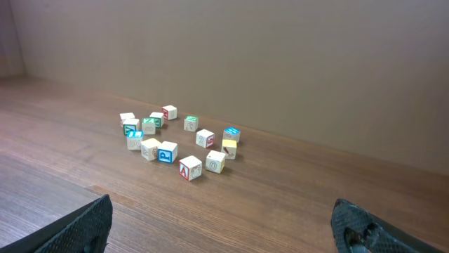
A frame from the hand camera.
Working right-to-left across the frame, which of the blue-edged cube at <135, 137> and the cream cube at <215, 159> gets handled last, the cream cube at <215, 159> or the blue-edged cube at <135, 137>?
the blue-edged cube

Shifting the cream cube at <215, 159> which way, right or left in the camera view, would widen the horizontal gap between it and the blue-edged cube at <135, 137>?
right

